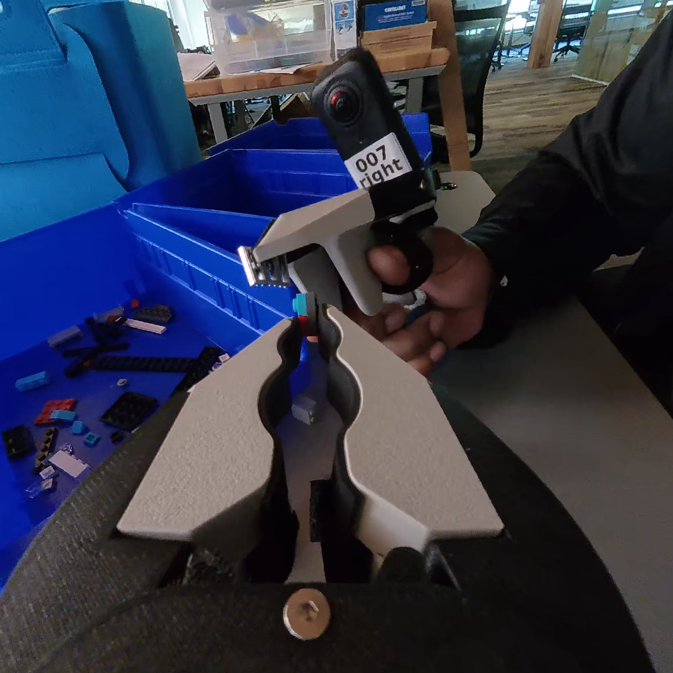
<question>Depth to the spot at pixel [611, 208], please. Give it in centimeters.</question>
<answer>roughly 36.2 cm</answer>
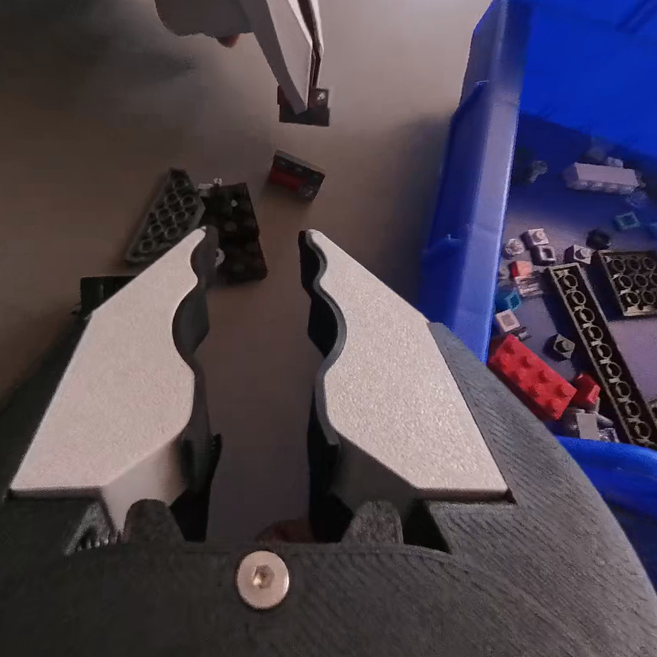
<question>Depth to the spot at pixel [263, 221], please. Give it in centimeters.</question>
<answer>roughly 19.3 cm</answer>
